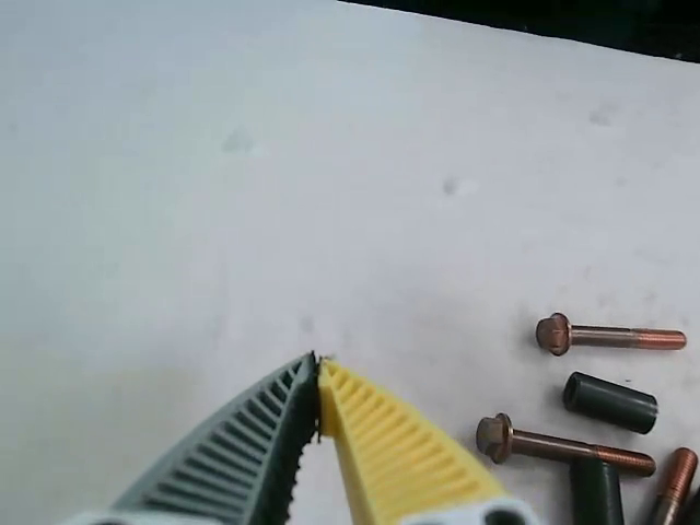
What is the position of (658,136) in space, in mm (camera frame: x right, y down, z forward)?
(214, -90, 345)

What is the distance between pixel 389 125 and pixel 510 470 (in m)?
0.24

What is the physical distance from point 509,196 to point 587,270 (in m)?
0.07

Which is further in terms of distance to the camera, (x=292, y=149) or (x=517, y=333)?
(x=292, y=149)

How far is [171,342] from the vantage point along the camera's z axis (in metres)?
0.25

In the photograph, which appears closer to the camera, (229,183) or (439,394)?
(439,394)

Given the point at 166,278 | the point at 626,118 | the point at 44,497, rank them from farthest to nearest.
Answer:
the point at 626,118 → the point at 166,278 → the point at 44,497

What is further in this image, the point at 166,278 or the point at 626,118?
the point at 626,118

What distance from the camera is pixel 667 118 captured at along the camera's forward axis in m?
0.36

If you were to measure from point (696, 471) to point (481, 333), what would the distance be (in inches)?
4.23

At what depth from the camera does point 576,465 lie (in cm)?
21.0

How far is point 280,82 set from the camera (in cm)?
38.0

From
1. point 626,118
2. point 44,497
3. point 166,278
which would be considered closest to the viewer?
point 44,497

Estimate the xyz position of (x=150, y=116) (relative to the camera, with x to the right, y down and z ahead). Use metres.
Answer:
(-0.145, -0.108, 0.358)

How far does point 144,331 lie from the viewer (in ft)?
0.83

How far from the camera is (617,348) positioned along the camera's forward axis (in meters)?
0.25

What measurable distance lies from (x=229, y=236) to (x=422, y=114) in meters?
0.17

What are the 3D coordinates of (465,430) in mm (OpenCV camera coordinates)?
(52, 75, 227)

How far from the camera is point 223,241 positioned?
0.949 ft

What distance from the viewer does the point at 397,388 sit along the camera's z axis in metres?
0.24

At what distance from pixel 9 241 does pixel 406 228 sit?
23.2 cm

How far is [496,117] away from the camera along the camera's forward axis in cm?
35.6

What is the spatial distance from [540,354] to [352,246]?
116mm
